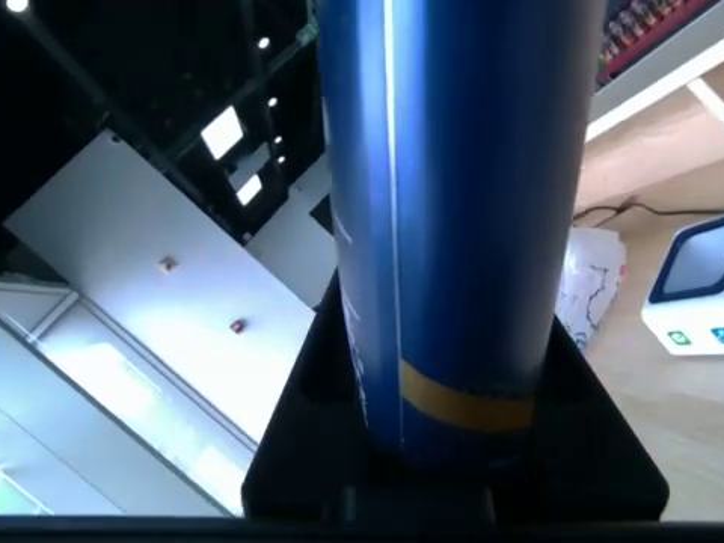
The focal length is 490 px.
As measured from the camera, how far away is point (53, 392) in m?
2.29

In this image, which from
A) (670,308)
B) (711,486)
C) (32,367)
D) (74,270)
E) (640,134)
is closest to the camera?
(711,486)

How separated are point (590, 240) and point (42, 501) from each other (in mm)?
2507

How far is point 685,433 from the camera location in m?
0.38

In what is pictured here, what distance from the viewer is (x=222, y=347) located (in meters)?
3.73

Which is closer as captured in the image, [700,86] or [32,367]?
[700,86]

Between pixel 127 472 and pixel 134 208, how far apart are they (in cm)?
208.1

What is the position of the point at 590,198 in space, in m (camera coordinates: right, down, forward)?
(0.448, -0.143, 0.945)

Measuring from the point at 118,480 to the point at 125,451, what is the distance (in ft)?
0.40

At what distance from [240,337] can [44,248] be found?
1.49 metres

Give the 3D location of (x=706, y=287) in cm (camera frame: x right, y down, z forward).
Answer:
(28.2, 1.3, 38.9)

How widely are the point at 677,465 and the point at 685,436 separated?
2.5cm

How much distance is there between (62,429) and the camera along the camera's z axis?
2272 mm

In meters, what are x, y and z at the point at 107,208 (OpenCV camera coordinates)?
(-1.844, -0.454, 3.703)

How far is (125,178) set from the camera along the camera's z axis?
374.1 centimetres

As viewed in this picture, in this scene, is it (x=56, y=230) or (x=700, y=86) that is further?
(x=56, y=230)

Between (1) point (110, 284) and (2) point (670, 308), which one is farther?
(1) point (110, 284)

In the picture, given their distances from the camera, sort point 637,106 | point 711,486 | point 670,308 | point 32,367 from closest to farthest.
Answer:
point 711,486, point 670,308, point 637,106, point 32,367

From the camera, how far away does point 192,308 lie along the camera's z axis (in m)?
3.73

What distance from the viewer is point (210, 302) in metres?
3.76

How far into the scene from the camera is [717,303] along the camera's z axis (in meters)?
0.37

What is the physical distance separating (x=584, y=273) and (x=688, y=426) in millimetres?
254

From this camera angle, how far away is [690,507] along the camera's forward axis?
0.34m
